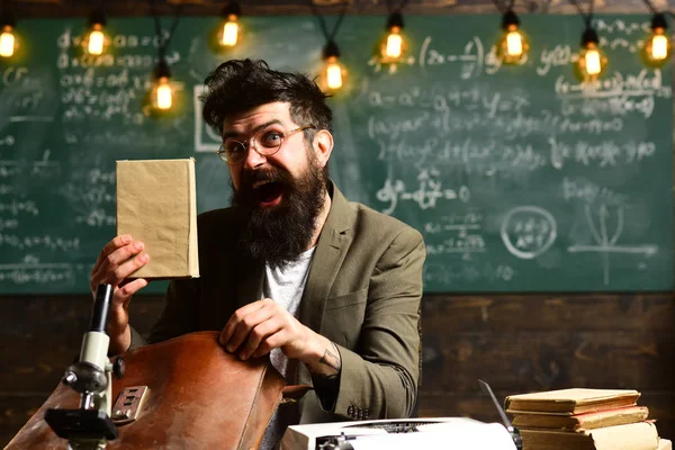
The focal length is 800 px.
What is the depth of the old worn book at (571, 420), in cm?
155.1
